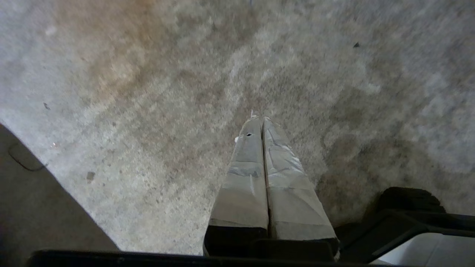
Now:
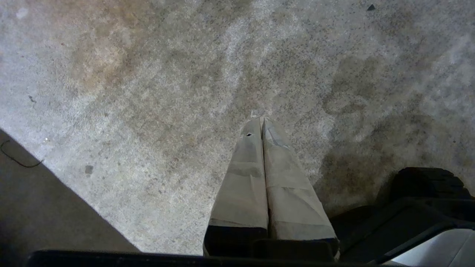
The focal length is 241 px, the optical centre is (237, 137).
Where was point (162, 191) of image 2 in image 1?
[160, 201]
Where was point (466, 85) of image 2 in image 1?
[439, 115]
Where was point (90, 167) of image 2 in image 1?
[92, 174]
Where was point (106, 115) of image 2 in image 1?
[114, 124]
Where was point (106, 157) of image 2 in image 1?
[109, 164]
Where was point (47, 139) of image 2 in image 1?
[55, 144]
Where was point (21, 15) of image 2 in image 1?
[50, 32]
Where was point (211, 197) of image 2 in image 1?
[207, 209]
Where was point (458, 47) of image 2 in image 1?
[431, 83]
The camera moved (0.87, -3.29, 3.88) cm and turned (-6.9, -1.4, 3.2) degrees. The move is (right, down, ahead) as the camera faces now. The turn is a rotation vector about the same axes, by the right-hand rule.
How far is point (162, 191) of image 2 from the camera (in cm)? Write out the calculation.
Match in image 1: (160, 201)
Lens distortion: small
Corrected for the turn = (160, 201) rotated by (6.9, 1.4, -3.2) degrees = (171, 174)
Parallax in y = 174 - 191 = -17 px
Pixels from centre = 174 - 137 = 37 px
Depth = (focal length * move down - pixels from centre * move ahead) / parallax = (241 * (-3.29) - 37 * 3.88) / (-17) = (-792.89 - 143.56) / (-17) = -936.45 / (-17) = 55.1 cm
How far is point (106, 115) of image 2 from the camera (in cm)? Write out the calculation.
Match in image 1: (114, 124)
Lens distortion: small
Corrected for the turn = (114, 124) rotated by (6.9, 1.4, -3.2) degrees = (119, 102)
Parallax in x = 119 - 106 = 13 px
Pixels from centre = 119 - 237 = -118 px
Depth = (focal length * move right - pixels from centre * move ahead) / parallax = (241 * 0.87 - (-118) * 3.88) / 13 = (209.67 - (-457.84)) / 13 = 667.51 / 13 = 51.3 cm
